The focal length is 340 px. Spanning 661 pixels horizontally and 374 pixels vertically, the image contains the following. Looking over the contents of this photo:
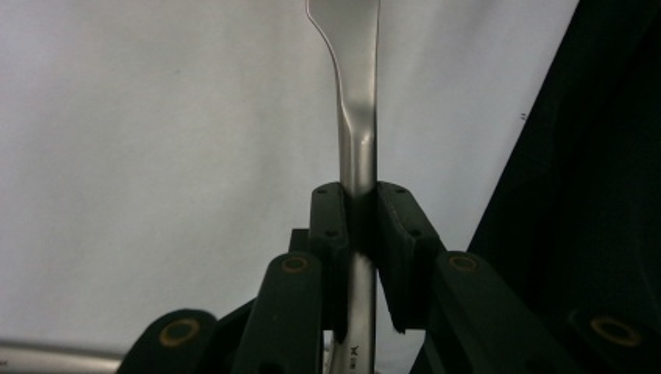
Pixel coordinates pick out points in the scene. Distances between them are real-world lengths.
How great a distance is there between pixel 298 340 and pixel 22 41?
0.153 m

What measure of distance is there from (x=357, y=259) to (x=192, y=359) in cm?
5.2

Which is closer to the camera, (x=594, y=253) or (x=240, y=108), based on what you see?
(x=240, y=108)

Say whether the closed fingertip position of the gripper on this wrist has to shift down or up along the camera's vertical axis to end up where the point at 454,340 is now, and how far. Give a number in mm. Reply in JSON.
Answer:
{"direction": "down", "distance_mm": 19}

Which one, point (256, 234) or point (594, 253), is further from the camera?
point (594, 253)

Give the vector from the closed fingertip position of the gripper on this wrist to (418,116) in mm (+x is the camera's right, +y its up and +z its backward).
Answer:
(29, 38, -34)

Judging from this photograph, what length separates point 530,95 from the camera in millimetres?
154

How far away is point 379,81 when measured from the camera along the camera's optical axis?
0.473 ft

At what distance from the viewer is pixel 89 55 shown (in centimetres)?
12.8

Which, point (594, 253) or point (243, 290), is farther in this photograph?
point (594, 253)

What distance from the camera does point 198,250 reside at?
0.446 feet

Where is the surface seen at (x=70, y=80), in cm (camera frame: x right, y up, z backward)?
(-9.8, 4.1, -12.7)

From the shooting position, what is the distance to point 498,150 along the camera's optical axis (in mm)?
153

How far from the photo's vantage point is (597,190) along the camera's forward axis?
0.181 m

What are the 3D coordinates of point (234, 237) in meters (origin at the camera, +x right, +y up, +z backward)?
(-0.039, -0.021, -0.138)

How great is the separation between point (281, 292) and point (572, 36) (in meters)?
0.182

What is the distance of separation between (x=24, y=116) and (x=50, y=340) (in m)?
0.086

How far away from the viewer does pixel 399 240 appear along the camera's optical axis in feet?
0.248

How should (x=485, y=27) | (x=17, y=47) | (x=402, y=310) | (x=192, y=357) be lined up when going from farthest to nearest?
1. (x=485, y=27)
2. (x=17, y=47)
3. (x=402, y=310)
4. (x=192, y=357)

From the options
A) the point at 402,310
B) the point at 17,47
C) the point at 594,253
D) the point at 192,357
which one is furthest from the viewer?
the point at 594,253

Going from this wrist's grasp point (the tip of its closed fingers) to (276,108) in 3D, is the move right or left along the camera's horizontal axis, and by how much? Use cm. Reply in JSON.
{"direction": "left", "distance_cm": 3.1}

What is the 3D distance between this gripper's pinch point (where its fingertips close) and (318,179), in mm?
34

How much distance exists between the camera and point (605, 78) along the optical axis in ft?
0.560

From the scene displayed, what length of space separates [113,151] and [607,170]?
23.6cm

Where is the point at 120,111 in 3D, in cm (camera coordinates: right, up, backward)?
(-8.1, 2.9, -13.0)

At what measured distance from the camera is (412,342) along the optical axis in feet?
0.494
